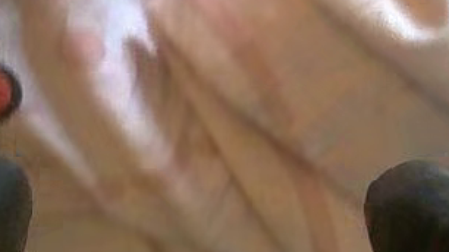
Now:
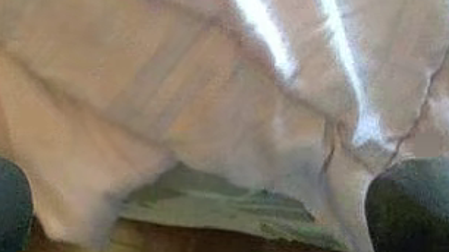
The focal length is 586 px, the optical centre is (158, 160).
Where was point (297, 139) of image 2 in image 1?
out of view
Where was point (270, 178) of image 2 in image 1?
out of view
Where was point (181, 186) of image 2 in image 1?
out of view
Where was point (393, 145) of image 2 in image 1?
out of view
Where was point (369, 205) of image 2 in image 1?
on the gripper
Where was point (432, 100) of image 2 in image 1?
out of view
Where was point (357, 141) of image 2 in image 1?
out of view
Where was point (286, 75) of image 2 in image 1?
out of view
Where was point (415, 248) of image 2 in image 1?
on the gripper
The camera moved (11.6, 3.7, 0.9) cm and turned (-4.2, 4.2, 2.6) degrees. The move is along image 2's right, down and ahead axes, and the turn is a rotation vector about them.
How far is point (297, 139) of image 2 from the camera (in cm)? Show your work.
Match in image 1: out of view, so can't triangulate
Depth by eye ~ 21.6 cm
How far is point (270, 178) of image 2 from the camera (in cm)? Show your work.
Match in image 1: out of view, so can't triangulate
Depth by eye ~ 23.3 cm
